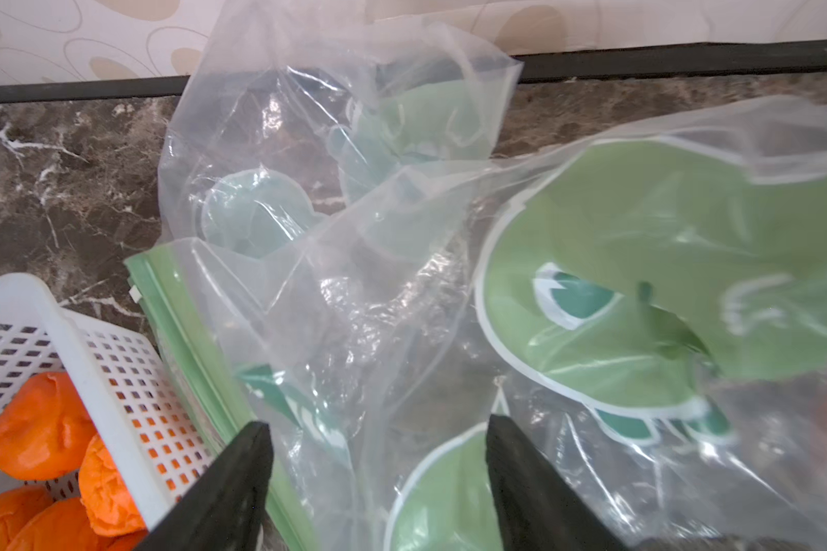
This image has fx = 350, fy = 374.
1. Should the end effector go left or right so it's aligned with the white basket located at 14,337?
left
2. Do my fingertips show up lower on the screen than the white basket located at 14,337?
yes
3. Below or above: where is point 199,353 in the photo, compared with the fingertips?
above
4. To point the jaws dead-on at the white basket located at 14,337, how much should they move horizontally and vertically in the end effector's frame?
left 0.26 meters and down 0.08 meters
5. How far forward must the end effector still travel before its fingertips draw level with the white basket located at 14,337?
0.12 meters
